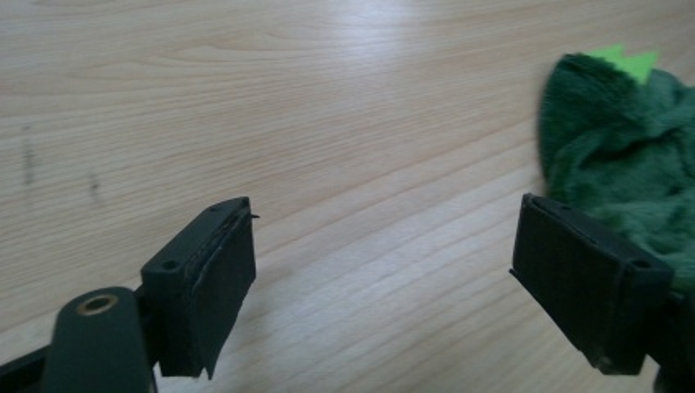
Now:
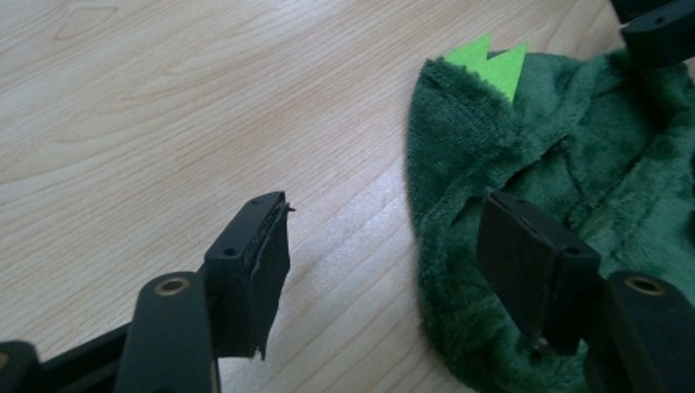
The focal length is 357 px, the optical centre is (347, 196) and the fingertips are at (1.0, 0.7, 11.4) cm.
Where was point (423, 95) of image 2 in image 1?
[561, 75]
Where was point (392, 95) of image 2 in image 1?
[522, 77]
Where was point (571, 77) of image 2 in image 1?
[684, 91]
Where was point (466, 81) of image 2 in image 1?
[605, 66]
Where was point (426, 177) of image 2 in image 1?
[559, 129]
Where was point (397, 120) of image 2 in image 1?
[529, 92]
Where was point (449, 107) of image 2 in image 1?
[586, 83]
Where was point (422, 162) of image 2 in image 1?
[556, 119]
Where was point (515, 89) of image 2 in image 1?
[646, 78]
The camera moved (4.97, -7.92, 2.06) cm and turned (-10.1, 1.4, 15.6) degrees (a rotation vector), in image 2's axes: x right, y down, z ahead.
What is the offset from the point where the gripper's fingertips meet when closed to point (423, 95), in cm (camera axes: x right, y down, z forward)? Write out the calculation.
Same point in image 1: (561, 75)
Lens distortion: small
Corrected for the turn = (561, 75) rotated by (10.1, -1.4, -15.6) degrees = (517, -56)
Shift in y = -56 − 95 = -151 px
Pixels from centre = -56 − 196 = -252 px
Depth = (focal length × move down − pixels from centre × move ahead) ÷ shift = (357 × (-7.92) − (-252) × 2.06) ÷ (-151) = (-2827.44 − (-519.12)) ÷ (-151) = -2308.32 ÷ (-151) = 15.3 cm
Right of the camera = (x − centre x) × depth ÷ focal length = (423 − 347) × 15.3 ÷ 357 = 3.3 cm
Down from the camera = (y − centre y) × depth ÷ focal length = (95 − 196) × 15.3 ÷ 357 = -4.3 cm
From the fingertips = (right, down, depth) − fingertips = (3.3, -4.3, 15.3) − (1.0, 0.7, 11.4) = (2.3, -5.0, 3.9) cm
Would the fingertips close on that exact spot? no
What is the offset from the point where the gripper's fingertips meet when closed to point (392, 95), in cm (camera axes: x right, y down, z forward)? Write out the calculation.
Same point in image 1: (522, 77)
Lens distortion: small
Corrected for the turn = (522, 77) rotated by (10.1, -1.4, -15.6) degrees = (477, -42)
Shift in y = -42 − 95 = -137 px
Pixels from centre = -42 − 196 = -238 px
Depth = (focal length × move down − pixels from centre × move ahead) ÷ shift = (357 × (-7.92) − (-238) × 2.06) ÷ (-137) = (-2827.44 − (-490.28)) ÷ (-137) = -2337.16 ÷ (-137) = 17.1 cm
Right of the camera = (x − centre x) × depth ÷ focal length = (392 − 347) × 17.1 ÷ 357 = 2.2 cm
Down from the camera = (y − centre y) × depth ÷ focal length = (95 − 196) × 17.1 ÷ 357 = -4.8 cm
From the fingertips = (right, down, depth) − fingertips = (2.2, -4.8, 17.1) − (1.0, 0.7, 11.4) = (1.2, -5.5, 5.7) cm
Would the fingertips close on that exact spot? no
